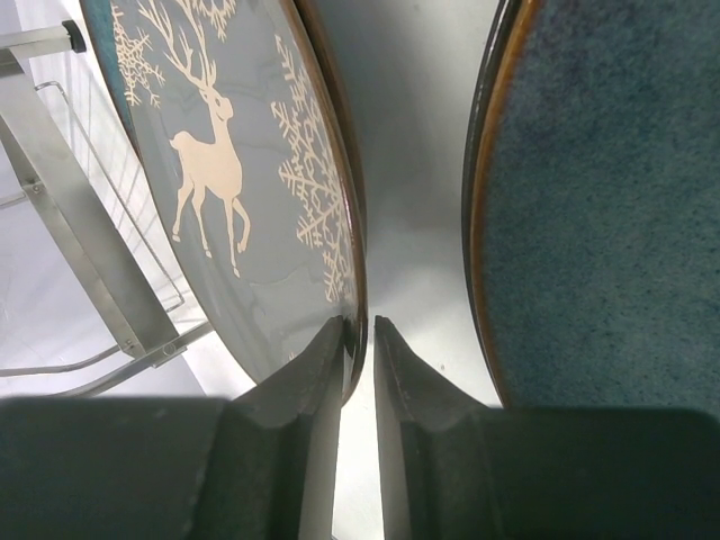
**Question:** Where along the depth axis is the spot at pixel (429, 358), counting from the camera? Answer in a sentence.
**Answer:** From where the picture was taken, the spot at pixel (429, 358) is about 198 millimeters away.

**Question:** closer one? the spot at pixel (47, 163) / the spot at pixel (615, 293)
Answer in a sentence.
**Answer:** Between the spot at pixel (47, 163) and the spot at pixel (615, 293), the lens is nearest to the spot at pixel (615, 293).

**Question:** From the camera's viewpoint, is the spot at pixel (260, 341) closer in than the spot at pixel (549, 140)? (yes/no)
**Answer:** No

